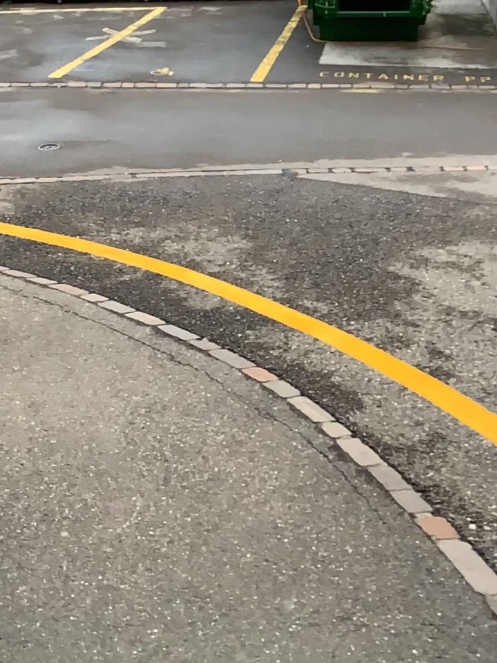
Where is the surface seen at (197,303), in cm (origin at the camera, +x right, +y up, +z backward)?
(-27, 15, -491)

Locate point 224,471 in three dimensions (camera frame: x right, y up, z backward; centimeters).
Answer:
(-9, -51, -346)

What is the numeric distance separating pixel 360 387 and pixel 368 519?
0.98 meters

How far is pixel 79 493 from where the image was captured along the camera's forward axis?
10.9 feet

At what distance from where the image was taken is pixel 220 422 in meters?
3.78

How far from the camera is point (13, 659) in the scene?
2.62 meters

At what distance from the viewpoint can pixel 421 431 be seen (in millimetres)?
3733

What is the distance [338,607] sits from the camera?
2785 millimetres

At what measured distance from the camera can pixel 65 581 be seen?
2902 millimetres

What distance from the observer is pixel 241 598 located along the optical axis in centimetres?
283

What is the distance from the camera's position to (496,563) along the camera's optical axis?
296cm

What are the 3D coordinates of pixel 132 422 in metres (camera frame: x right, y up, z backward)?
(-0.47, -0.36, -3.78)

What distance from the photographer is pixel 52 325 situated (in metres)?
4.66
